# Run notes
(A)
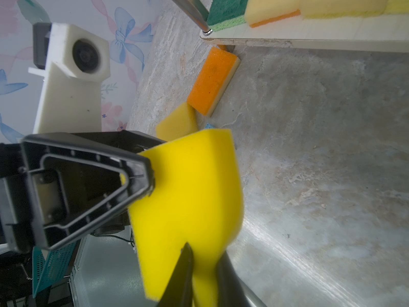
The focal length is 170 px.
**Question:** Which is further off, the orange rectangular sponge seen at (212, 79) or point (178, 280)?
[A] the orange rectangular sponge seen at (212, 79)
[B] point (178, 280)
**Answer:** [A] the orange rectangular sponge seen at (212, 79)

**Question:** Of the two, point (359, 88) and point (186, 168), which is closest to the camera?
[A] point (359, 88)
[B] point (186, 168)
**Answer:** [B] point (186, 168)

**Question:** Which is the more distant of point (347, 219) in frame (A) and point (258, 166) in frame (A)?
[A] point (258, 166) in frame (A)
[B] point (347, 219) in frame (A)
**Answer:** [A] point (258, 166) in frame (A)

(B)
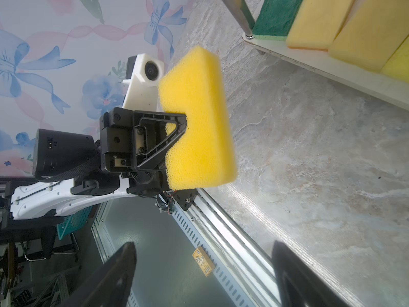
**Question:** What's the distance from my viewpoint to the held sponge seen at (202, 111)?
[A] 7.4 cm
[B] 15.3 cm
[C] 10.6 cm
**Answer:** [B] 15.3 cm

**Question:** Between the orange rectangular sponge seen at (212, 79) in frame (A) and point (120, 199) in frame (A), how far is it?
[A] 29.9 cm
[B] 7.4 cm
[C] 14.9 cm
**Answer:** [A] 29.9 cm

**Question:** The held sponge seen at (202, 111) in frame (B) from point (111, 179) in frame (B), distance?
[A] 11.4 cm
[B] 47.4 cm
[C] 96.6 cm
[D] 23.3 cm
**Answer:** [D] 23.3 cm

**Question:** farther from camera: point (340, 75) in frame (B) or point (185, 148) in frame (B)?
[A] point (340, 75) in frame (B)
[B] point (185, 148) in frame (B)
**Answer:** [A] point (340, 75) in frame (B)

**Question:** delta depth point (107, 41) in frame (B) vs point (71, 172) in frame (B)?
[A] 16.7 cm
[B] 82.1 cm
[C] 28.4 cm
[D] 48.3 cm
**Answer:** [C] 28.4 cm

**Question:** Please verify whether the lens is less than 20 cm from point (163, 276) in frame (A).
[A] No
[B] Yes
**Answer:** [B] Yes

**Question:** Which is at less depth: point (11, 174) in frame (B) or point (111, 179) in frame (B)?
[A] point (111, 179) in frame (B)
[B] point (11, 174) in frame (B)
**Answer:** [A] point (111, 179) in frame (B)

